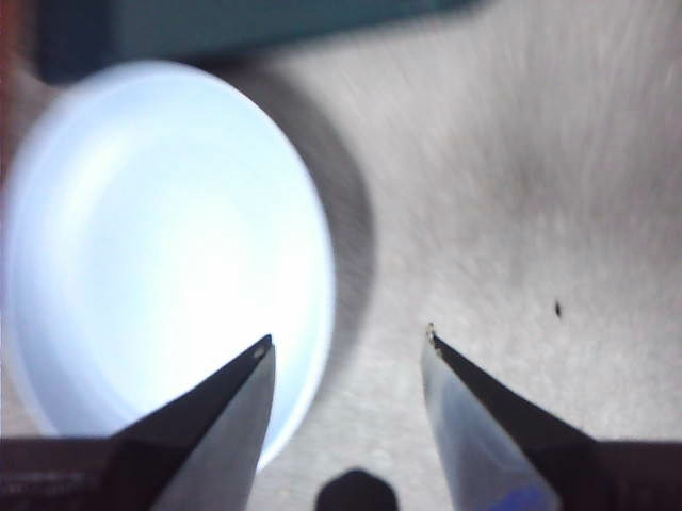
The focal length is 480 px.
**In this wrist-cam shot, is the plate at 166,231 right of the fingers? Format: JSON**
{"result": false}

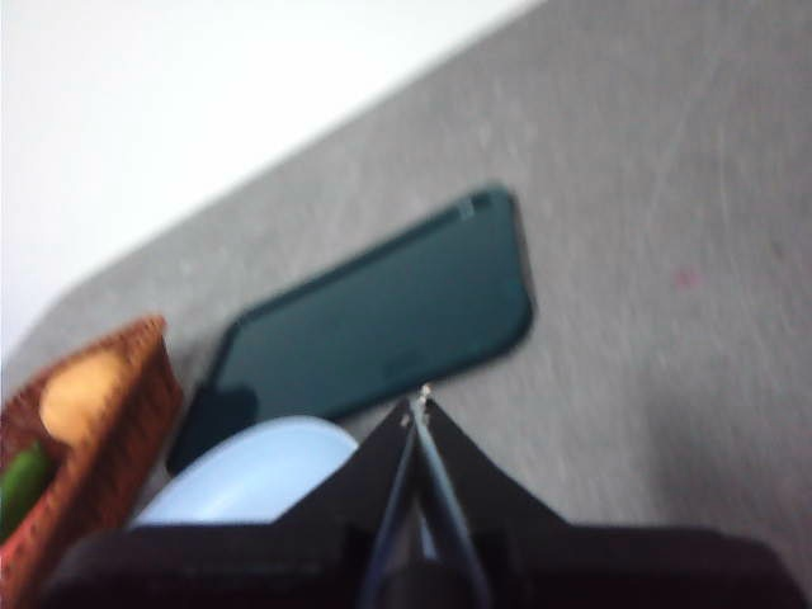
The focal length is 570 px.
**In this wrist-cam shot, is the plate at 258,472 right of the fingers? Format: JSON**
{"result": false}

